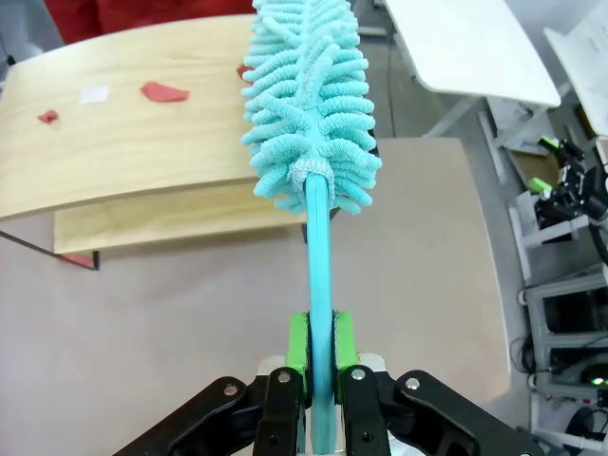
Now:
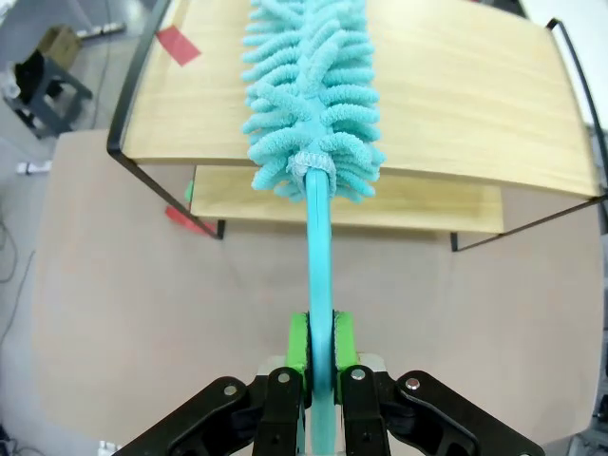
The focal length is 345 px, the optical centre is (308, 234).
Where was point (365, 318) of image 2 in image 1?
[233, 319]
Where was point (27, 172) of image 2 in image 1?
out of view
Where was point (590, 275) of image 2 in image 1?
[474, 239]
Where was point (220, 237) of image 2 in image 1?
[96, 268]
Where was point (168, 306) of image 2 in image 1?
[70, 335]
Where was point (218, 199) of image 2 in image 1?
[74, 236]
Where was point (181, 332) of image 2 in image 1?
[84, 355]
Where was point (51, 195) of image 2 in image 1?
out of view
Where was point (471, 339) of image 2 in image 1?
hidden
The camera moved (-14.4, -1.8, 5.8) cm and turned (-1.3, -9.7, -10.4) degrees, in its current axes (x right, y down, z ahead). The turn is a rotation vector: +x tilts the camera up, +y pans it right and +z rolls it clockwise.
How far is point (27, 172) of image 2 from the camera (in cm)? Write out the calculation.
Same point in image 1: out of view, so can't triangulate
Depth ~ 145.0 cm
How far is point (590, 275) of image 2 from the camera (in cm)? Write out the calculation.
Same point in image 1: (474, 239)
Lens distortion: too large to triangulate
Depth ~ 56.1 cm
